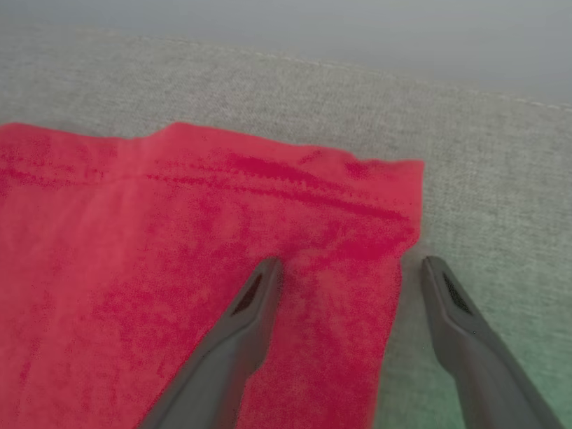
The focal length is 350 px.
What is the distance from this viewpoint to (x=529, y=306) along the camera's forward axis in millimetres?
111

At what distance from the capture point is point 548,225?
0.11 metres

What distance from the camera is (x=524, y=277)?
0.11 meters

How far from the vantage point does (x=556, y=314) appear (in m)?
0.11

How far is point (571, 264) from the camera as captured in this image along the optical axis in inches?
4.35

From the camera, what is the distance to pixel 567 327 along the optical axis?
10.6 cm
